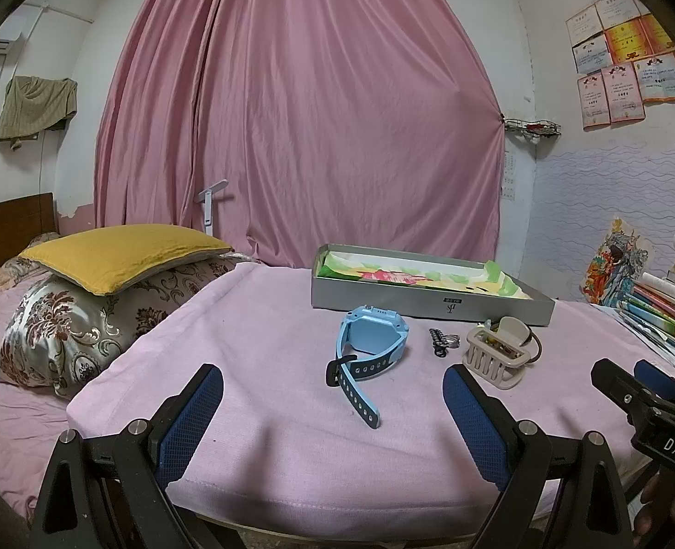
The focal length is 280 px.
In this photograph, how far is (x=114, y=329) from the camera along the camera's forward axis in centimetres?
41.9

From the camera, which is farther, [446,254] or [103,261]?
[446,254]

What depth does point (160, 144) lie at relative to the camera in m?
1.247

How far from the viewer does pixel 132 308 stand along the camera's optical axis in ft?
1.585

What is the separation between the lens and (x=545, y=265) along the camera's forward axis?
117.0 centimetres

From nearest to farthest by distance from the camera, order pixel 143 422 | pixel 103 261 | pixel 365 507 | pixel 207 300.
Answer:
pixel 143 422 → pixel 365 507 → pixel 207 300 → pixel 103 261

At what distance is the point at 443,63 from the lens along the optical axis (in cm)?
105.7

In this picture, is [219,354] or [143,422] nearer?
[143,422]

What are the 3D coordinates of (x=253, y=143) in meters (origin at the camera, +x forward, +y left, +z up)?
(1.265, 0.413, 0.660)

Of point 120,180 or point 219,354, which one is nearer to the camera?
point 219,354

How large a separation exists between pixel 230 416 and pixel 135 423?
0.098 meters

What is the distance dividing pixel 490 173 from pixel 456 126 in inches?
11.66

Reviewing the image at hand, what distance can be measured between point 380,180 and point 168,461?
1376 mm

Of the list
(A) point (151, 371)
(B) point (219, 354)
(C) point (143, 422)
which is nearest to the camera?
(C) point (143, 422)

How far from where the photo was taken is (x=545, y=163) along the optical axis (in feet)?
3.727

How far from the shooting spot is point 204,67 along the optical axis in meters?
1.090

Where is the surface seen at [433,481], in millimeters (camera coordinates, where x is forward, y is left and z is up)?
(115, -52, -110)

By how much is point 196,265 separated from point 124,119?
1363mm

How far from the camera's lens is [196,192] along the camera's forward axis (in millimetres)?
1327

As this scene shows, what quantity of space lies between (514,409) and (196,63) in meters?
1.783

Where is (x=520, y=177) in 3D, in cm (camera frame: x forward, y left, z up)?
(126.4, -101.6, 55.2)

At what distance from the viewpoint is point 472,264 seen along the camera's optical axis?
556 mm

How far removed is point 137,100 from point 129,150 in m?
0.335
